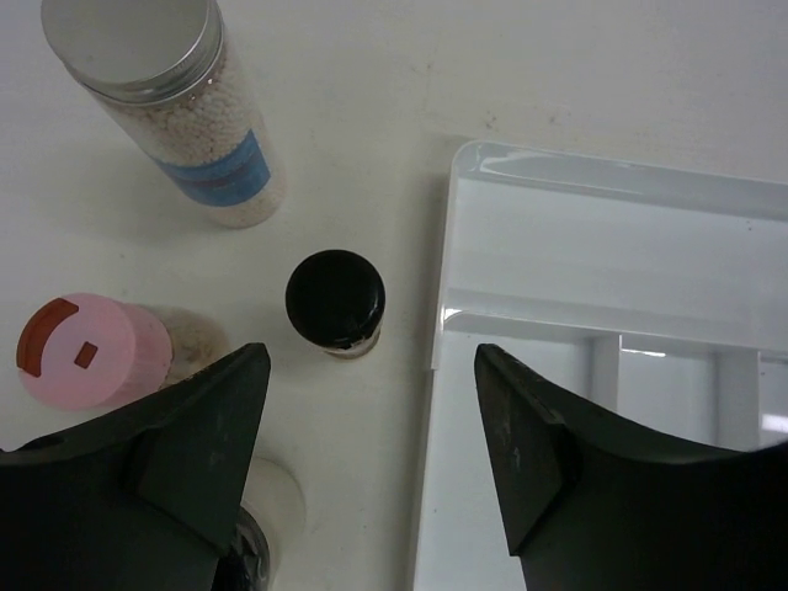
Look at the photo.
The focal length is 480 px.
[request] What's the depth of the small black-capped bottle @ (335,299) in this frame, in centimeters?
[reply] From the lens, the small black-capped bottle @ (335,299) is about 19.2 cm away.
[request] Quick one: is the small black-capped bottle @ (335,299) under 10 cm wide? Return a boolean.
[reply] true
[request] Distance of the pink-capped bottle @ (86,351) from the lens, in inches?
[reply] From the viewpoint of this photo, the pink-capped bottle @ (86,351) is 7.3 in away.
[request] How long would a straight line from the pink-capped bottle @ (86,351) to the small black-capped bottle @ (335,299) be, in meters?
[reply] The 3D distance between the pink-capped bottle @ (86,351) and the small black-capped bottle @ (335,299) comes to 0.098 m.
